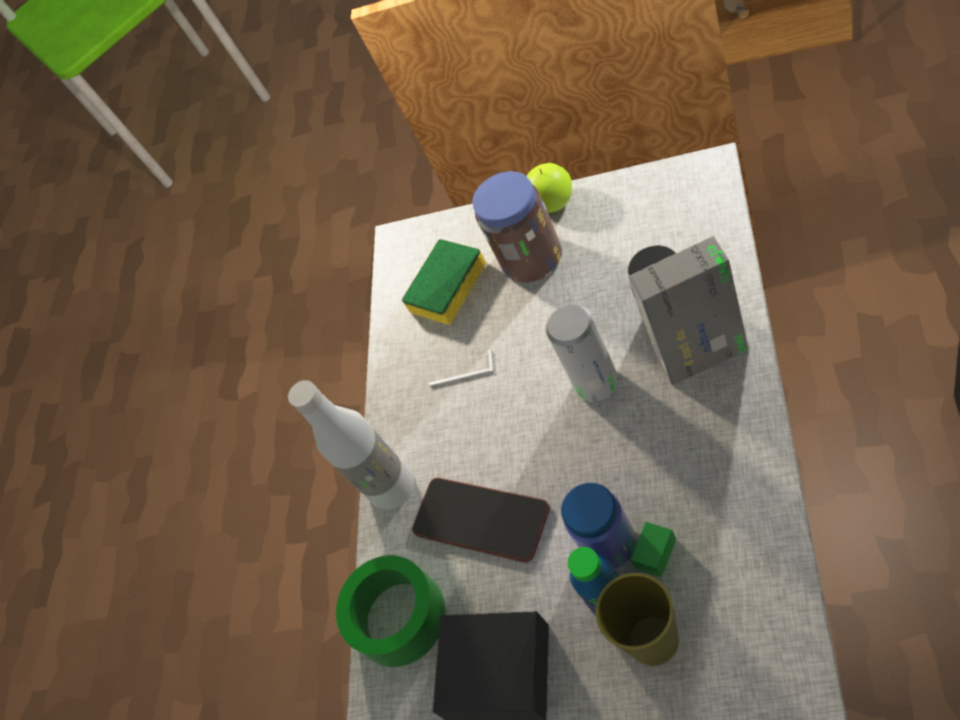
**How much distance lies between the block at pixel (653,549) and the box at pixel (691,310), point to point?
1: 24.9 cm
2: 15.0 cm**
1

**How much is the distance from point (24,265) to point (717,173)?
1: 120.9 cm
2: 455.8 cm
3: 885.0 cm
4: 234.8 cm**
4

**The jar at pixel (598,522) — depth?
1: 41.0 cm
2: 26.2 cm
3: 64.3 cm
4: 100.6 cm**
4

